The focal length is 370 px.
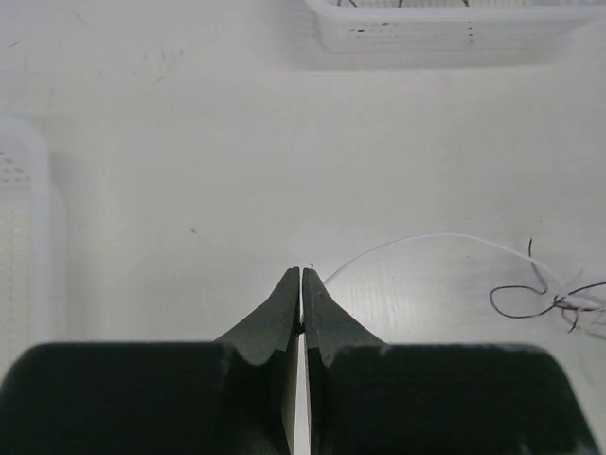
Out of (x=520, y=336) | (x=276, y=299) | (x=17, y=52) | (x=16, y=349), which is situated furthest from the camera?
(x=17, y=52)

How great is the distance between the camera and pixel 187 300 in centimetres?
37.9

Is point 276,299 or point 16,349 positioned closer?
point 276,299

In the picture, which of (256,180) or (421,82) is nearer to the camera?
(256,180)

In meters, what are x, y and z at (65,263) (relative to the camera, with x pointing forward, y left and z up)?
(0.379, 0.229, -0.026)

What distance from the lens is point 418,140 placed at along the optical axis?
421 millimetres

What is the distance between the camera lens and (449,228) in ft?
1.326

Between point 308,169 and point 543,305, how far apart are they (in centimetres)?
29.8

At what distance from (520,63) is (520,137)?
0.328 feet

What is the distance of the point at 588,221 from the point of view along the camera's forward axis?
1.361ft

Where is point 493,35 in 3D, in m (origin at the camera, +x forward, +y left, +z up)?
(0.376, -0.211, 0.211)

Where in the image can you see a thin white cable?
(449, 234)

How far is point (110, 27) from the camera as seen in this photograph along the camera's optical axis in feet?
1.408

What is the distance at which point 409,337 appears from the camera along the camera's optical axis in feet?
1.251

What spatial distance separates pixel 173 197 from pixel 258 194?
9.0 centimetres

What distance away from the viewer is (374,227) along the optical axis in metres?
0.400

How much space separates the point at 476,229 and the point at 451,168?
75 mm

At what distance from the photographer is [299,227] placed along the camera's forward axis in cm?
39.6
